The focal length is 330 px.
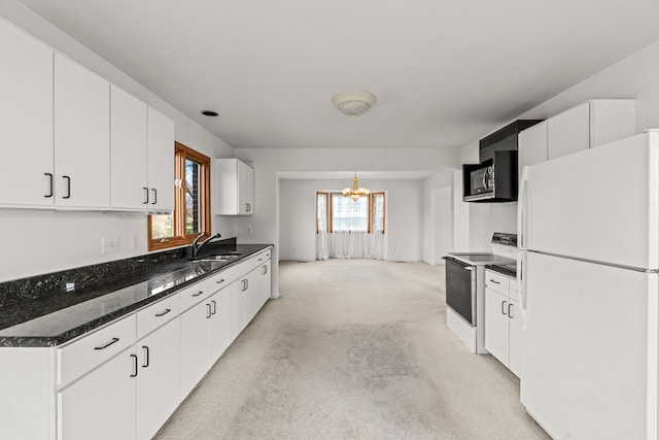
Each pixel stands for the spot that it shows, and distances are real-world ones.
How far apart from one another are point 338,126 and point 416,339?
2.63 meters

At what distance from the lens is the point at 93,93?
181 centimetres

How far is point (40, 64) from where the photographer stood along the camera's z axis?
1.50 metres

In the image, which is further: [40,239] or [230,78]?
[230,78]

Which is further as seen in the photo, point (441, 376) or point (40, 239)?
point (441, 376)

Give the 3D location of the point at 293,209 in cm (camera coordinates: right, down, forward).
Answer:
(-102, -30, 940)

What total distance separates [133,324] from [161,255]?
1.62 meters

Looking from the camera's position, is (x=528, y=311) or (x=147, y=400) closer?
(x=147, y=400)

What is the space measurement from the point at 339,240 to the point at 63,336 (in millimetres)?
8663

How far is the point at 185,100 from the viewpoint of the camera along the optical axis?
3.20 metres

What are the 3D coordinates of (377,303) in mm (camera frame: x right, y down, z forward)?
(731, 1274, 5000)

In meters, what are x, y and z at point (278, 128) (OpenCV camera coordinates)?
(-0.64, -1.16, 4.14)

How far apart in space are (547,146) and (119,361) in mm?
3326

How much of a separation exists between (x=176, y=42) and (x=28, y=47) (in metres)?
0.86

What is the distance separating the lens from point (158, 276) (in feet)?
7.84

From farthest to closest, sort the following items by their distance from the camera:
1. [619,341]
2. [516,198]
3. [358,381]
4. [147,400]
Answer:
[516,198]
[358,381]
[147,400]
[619,341]

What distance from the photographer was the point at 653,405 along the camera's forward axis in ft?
4.43

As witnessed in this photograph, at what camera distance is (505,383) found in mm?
2615

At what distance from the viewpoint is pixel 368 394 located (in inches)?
96.3

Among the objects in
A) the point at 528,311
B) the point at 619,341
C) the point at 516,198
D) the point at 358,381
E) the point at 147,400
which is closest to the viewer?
the point at 619,341

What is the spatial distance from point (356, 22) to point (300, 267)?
6866 millimetres

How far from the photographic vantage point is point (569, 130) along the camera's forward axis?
254 cm

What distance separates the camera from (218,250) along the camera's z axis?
14.0 feet
